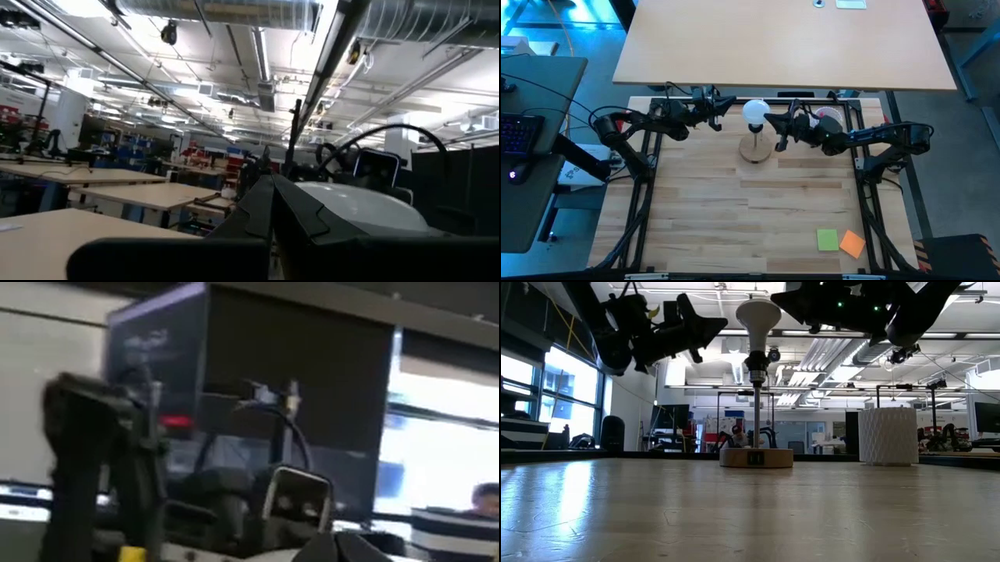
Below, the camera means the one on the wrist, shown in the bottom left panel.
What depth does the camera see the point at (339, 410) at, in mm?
Somewhere near 3183 mm.
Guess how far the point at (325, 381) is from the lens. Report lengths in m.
I'd say 3.174 m.
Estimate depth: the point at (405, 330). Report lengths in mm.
Maybe 3336 mm.
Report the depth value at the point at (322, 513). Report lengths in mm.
Depth: 327 mm.
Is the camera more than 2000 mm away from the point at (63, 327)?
yes
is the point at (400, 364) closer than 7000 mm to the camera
yes
